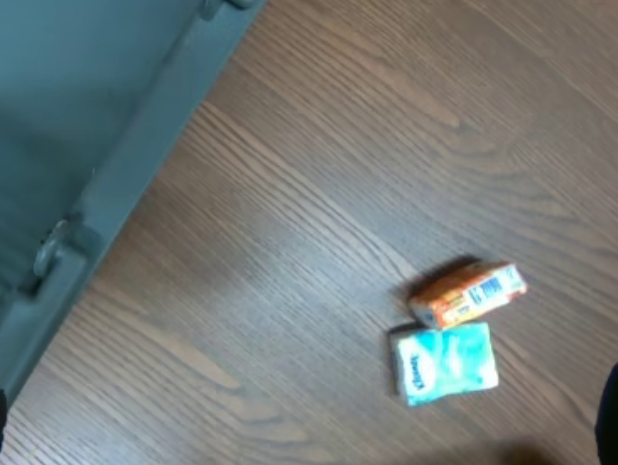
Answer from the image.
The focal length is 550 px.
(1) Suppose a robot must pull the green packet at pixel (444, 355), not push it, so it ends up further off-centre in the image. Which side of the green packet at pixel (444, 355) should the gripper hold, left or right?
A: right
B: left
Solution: A
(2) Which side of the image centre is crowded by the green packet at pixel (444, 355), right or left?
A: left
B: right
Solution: B
